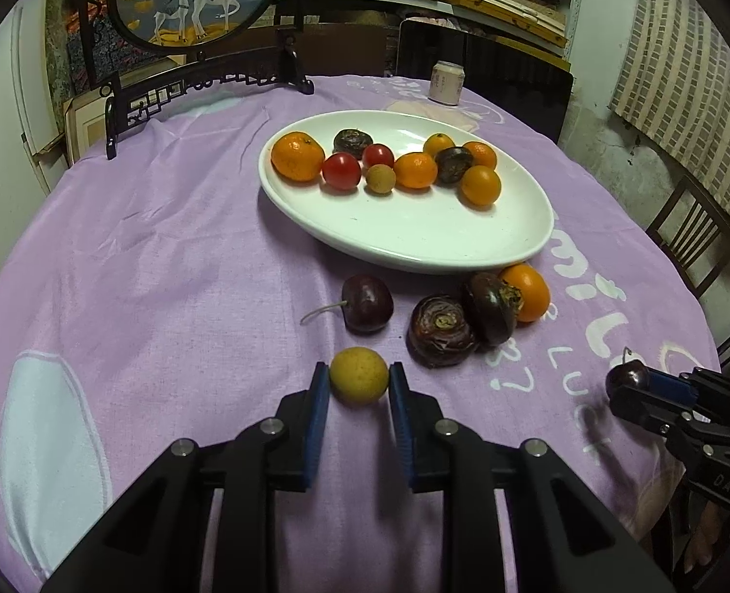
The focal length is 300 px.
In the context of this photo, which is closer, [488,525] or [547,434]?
[488,525]

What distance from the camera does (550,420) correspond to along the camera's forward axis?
0.137m

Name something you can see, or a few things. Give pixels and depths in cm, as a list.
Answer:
- orange [527, 291]: 15.7 cm
- can [447, 82]: 45.2 cm
- white oval plate [431, 239]: 20.9 cm
- purple cloth [162, 257]: 17.6 cm
- small yellow round fruit [358, 382]: 11.7 cm

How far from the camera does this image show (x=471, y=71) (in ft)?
5.529

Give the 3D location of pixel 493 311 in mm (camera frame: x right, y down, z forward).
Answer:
(64, 7, 139)

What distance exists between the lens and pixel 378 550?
92 mm

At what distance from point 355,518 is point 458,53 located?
113.36 inches

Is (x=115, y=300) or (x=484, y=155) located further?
(x=484, y=155)

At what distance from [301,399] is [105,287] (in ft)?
0.585

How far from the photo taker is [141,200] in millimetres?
214

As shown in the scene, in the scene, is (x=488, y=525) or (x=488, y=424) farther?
(x=488, y=424)

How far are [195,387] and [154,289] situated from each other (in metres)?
0.078

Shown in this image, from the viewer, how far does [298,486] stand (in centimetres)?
6.4

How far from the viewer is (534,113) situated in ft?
4.042

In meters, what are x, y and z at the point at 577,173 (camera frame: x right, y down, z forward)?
(0.337, -0.194, 0.354)

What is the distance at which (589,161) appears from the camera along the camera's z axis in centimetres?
114.4

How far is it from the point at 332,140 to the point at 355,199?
103mm

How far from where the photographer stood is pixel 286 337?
0.502 feet
